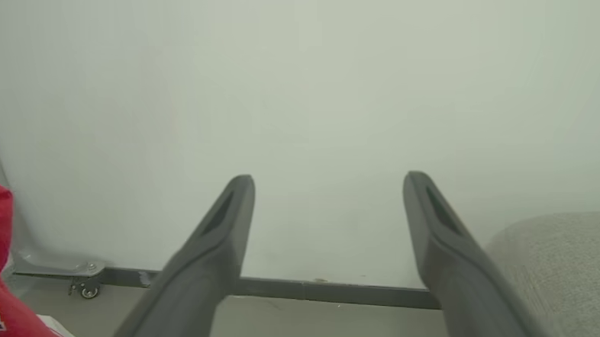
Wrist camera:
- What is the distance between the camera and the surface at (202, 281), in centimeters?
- 8.0 cm.
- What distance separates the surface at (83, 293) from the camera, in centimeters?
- 83.3 cm.
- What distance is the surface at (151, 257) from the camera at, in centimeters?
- 83.9 cm.
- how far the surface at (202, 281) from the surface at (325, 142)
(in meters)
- 0.584 m.
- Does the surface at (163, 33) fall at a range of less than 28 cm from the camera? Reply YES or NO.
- NO.
